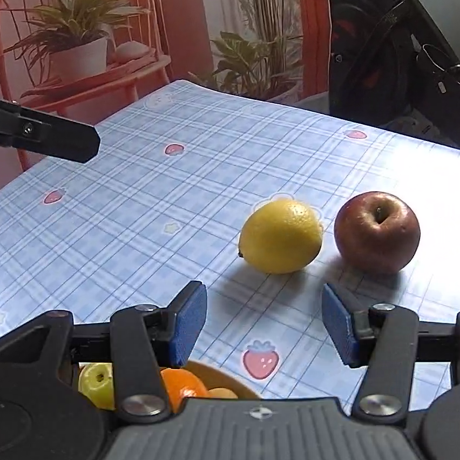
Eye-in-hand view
1. If an outpainting tool extended the scene outward past the small orange at (181, 385), away from the apple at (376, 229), which border would grow, left or right? Return JSON.
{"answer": "left"}
2. Suppose scene points in front of the lens get negative z values. Which object's z is the maximum of the two, the small orange at (181, 385) or the apple? Return JSON.
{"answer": "the small orange"}
3. Would a gripper moving from the small orange at (181, 385) to the apple need to go leftward in the frame? Return JSON.
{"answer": "no"}
4. Is `depth(the small orange at (181, 385)) - depth(the apple)` positive or negative? Return JSON.
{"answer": "negative"}
